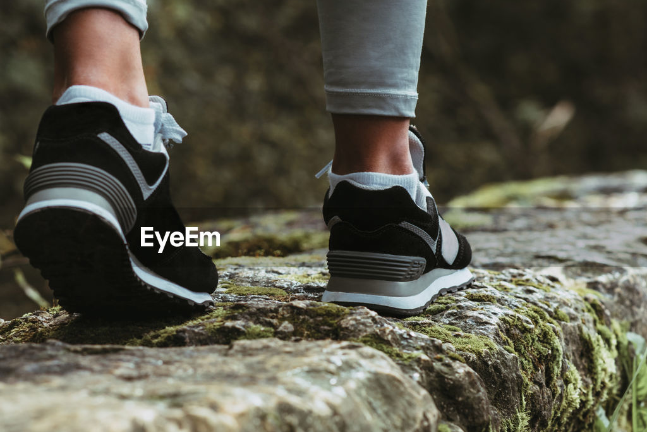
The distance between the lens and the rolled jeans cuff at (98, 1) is 31 inches.
